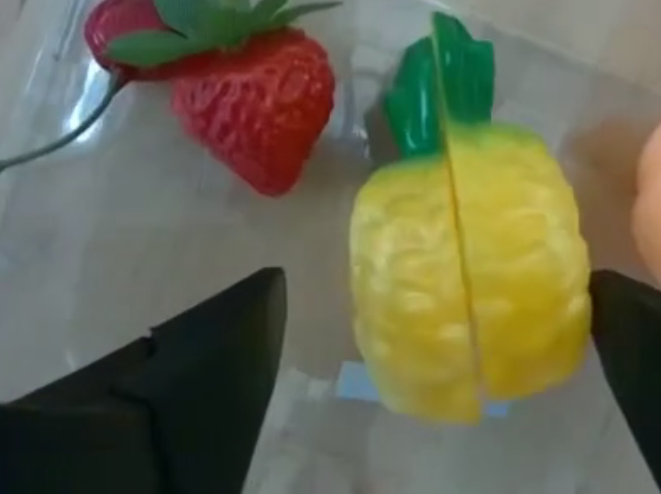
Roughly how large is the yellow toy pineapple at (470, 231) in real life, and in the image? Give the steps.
Real span: about 7.7 cm
Edge pixels: (470, 36), (470, 420)
Span in the image = 420 - 36 = 384 px
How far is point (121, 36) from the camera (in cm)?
10.6
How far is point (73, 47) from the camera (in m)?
0.124
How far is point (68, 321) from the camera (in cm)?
12.5
